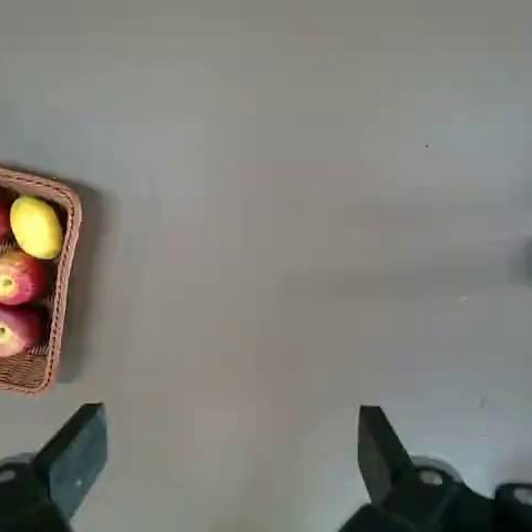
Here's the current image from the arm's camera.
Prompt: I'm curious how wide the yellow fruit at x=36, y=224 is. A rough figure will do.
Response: 2 inches

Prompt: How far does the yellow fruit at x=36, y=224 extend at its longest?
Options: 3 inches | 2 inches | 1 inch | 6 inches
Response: 3 inches

